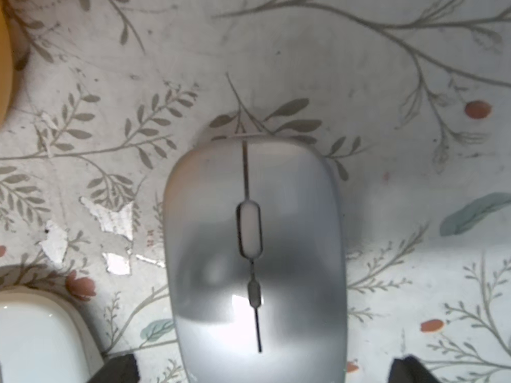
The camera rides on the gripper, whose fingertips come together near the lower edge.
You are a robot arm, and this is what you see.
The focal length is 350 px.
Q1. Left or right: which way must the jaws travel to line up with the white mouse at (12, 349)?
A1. Easy: left.

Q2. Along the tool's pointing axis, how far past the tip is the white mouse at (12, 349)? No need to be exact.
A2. Looks like 0.02 metres.

